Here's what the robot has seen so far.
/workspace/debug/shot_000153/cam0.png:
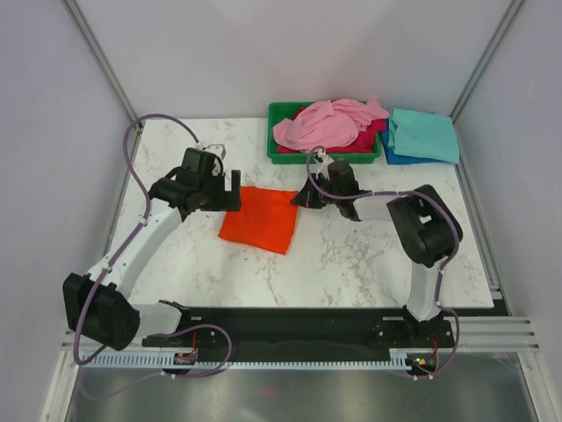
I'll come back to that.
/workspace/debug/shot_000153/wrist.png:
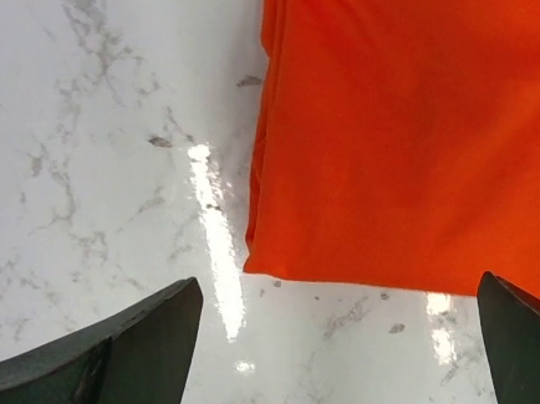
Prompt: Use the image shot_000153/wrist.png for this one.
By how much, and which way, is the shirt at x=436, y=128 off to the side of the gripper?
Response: The side offset from the fingertips to the shirt at x=436, y=128 works out to 0.055m to the right.

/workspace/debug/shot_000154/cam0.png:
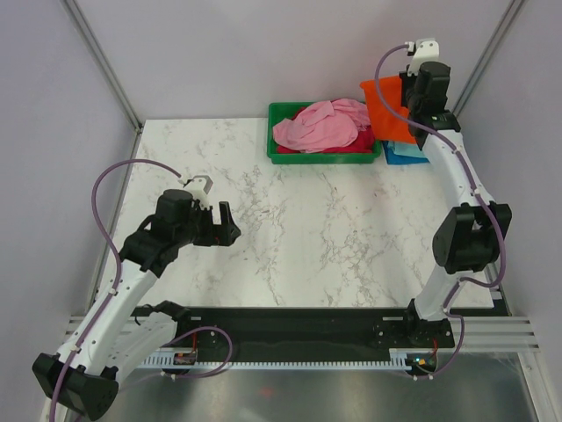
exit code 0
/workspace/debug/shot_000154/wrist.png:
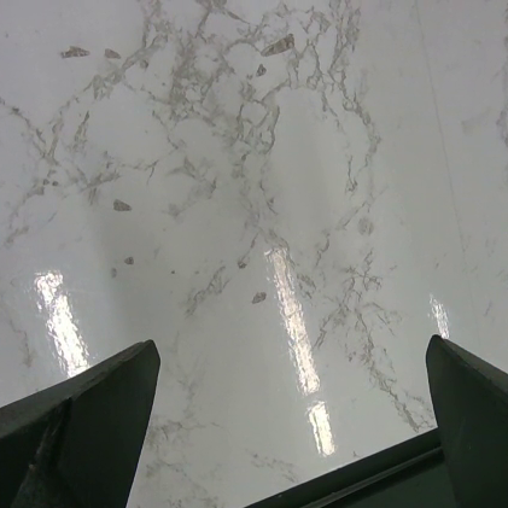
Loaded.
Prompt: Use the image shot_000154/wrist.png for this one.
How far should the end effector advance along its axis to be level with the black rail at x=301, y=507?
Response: Measured along the approach axis, the fingertips are short of the black rail at x=301, y=507 by 0.017m.

